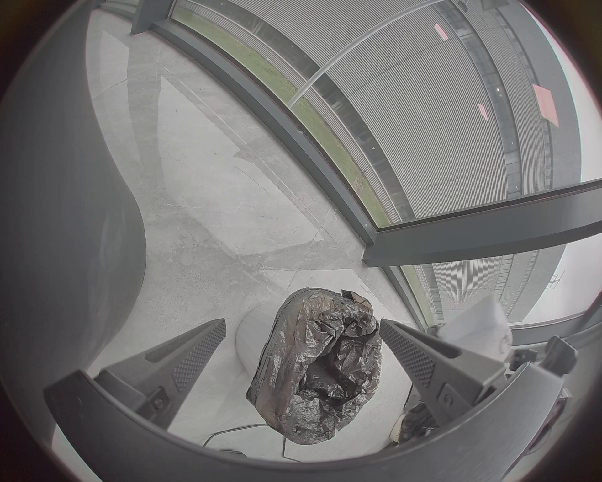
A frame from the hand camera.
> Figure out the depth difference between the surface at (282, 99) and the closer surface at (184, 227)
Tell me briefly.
Something like 13.3 cm.
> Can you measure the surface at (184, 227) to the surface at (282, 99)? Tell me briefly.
Looks like 49.0 cm.
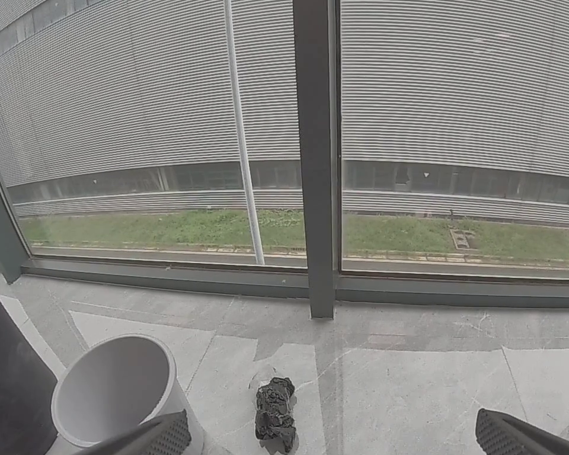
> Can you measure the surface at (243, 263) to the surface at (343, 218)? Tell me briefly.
Looks like 37.0 cm.
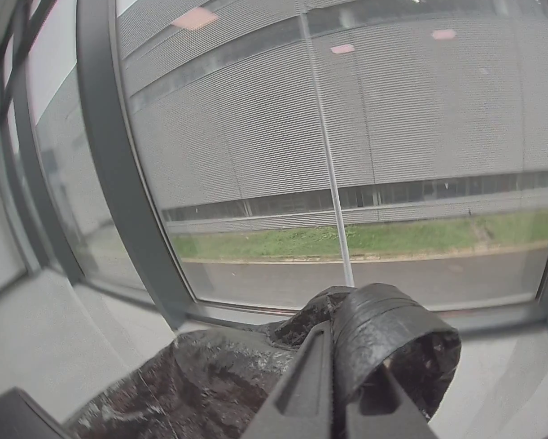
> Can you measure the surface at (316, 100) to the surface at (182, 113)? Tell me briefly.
Looks like 41.2 cm.
